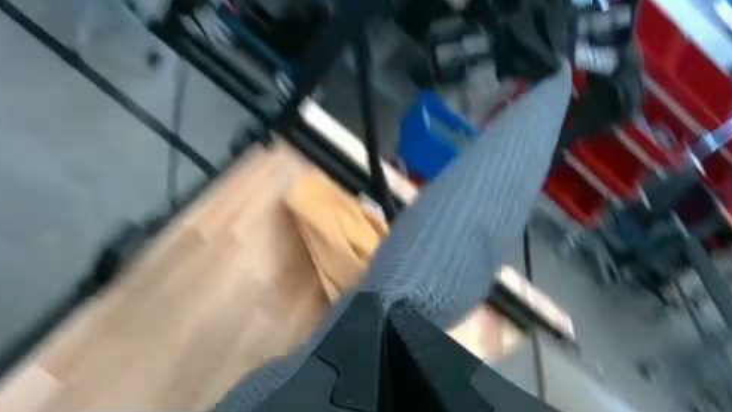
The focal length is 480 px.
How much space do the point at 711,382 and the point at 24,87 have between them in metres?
4.404

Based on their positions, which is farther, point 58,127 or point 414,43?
point 414,43

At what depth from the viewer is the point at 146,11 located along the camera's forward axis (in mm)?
2358

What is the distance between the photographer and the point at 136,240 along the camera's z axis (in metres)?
0.462

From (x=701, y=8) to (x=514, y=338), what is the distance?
3.159 metres

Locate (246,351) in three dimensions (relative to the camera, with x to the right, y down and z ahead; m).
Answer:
(-0.134, 0.163, 0.522)

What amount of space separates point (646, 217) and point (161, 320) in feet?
13.294

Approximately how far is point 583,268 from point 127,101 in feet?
11.273

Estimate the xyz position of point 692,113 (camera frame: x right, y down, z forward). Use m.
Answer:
(2.180, -0.611, 3.380)

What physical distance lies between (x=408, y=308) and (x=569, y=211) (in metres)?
3.945

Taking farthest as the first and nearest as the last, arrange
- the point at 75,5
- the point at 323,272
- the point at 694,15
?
the point at 694,15 > the point at 75,5 > the point at 323,272

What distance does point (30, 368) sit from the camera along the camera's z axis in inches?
14.81

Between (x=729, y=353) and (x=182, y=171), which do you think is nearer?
(x=182, y=171)

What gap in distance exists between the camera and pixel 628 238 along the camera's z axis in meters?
3.843

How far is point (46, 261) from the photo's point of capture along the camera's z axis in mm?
1289

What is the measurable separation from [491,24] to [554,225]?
12.166 feet

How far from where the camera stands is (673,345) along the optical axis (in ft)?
12.057

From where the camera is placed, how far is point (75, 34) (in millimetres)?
1945

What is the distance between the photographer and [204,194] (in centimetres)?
64.5

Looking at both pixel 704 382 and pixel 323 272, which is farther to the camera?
pixel 704 382

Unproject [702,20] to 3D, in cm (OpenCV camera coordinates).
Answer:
(205.4, -113.1, 312.5)

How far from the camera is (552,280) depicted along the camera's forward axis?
3.350 metres

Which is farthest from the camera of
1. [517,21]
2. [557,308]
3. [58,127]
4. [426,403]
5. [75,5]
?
[75,5]
